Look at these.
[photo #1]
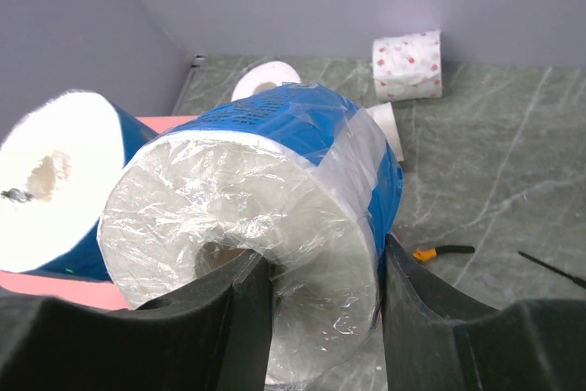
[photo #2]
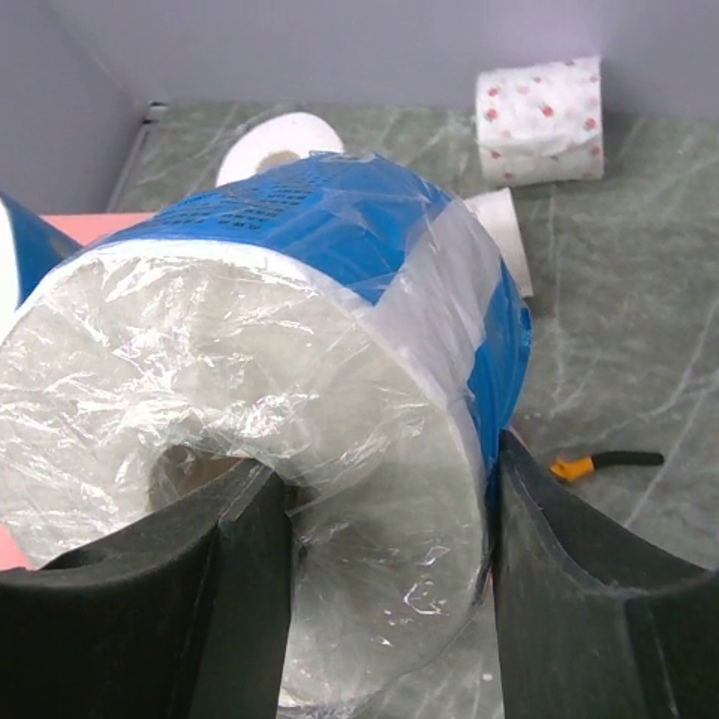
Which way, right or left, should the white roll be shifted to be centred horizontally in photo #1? left
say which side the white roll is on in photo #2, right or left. right
